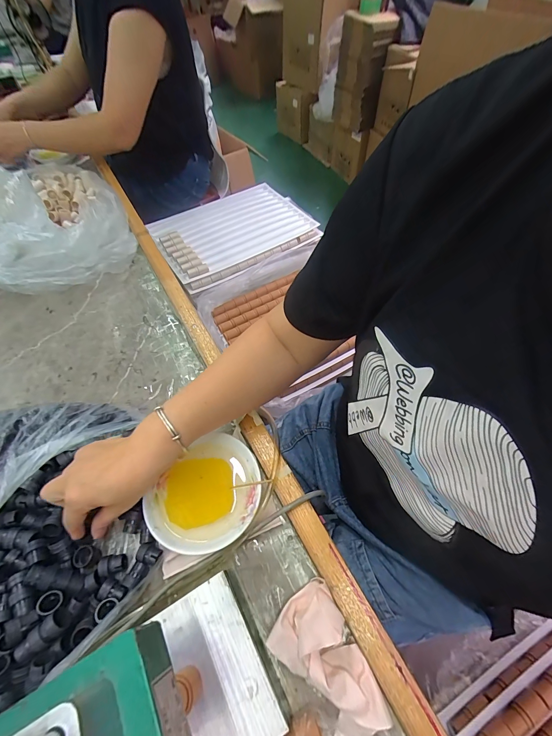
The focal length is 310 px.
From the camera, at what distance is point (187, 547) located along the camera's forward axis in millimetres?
332

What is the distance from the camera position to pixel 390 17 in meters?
1.475

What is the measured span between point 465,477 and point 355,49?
7.474ft

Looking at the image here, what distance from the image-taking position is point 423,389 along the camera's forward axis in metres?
0.230

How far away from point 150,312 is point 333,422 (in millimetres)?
378

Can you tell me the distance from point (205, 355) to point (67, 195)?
60.3 cm

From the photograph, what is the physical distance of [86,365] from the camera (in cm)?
50.4

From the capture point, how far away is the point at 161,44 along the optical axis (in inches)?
27.38

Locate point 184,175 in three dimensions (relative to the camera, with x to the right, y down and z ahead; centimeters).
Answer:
(-30.3, -63.9, 103.3)

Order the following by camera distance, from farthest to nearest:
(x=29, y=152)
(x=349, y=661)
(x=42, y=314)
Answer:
(x=29, y=152) > (x=42, y=314) > (x=349, y=661)

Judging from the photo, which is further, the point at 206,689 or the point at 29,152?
the point at 29,152

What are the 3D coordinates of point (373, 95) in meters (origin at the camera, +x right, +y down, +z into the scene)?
(0.529, -1.477, 1.685)

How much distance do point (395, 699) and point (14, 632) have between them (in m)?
0.343

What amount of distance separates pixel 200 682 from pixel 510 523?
0.276 metres

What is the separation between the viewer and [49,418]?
410mm

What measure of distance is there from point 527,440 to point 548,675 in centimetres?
49.3

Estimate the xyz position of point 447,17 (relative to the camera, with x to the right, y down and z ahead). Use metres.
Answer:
(0.582, -1.188, 1.055)

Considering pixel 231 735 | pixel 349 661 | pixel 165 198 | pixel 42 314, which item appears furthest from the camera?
pixel 165 198

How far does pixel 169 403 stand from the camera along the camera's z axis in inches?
13.44

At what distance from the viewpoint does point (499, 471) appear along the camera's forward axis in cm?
19.4

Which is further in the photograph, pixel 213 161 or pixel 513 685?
pixel 213 161

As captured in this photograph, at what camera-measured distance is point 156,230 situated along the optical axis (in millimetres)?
964

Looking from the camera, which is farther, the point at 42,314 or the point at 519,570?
the point at 42,314
